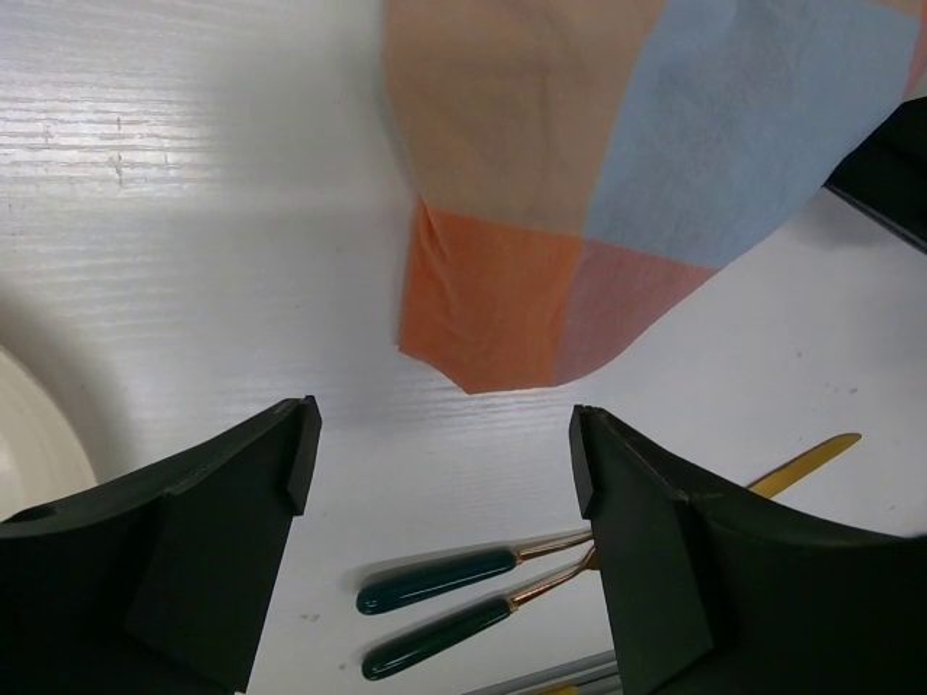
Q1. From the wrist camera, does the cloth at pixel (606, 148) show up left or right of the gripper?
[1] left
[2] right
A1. 2

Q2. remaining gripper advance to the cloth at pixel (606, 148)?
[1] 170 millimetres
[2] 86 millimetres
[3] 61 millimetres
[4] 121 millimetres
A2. 4

